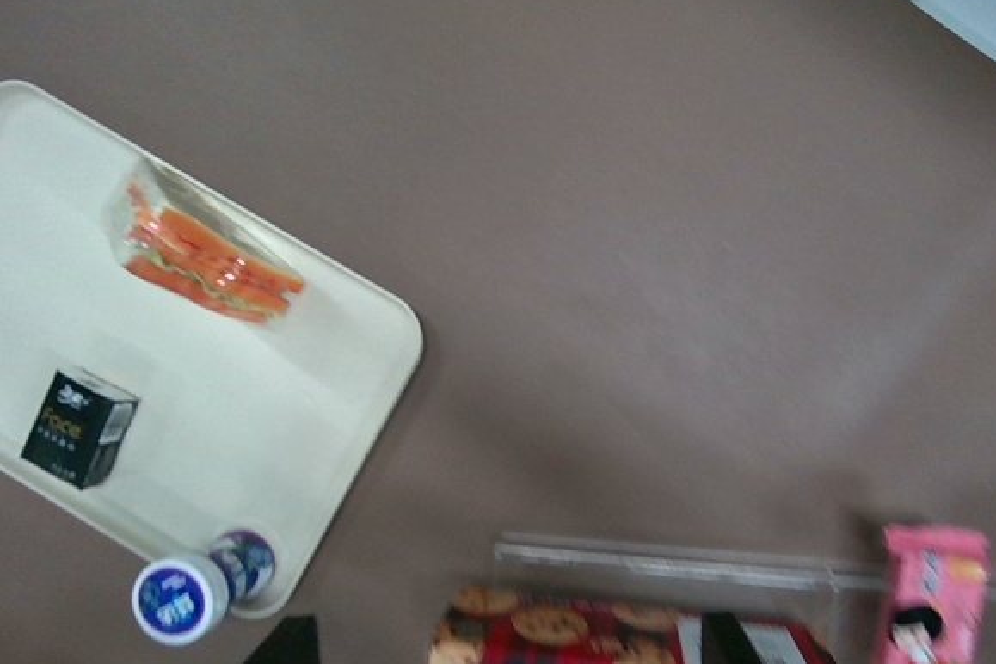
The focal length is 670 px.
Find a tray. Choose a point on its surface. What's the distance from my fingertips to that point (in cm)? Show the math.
Where the fingertips would meet: at (516, 621), depth ≈ 15.5 cm
Tray: at (258, 422), depth ≈ 49.2 cm
Forward = object depth - fingertip depth = 49.2 - 15.5 = 33.7 cm
Right of the fingertips ≈ -21.3 cm
Down from the fingertips ≈ -3.2 cm
Straight-line distance = sqrt(forward^2 + right^2 + down^2) = sqrt(33.7^2 + (-21.3)^2 + (-3.2)^2) = 40.0 cm
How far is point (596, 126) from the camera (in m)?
0.463
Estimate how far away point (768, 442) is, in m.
0.465
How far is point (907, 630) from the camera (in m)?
0.397
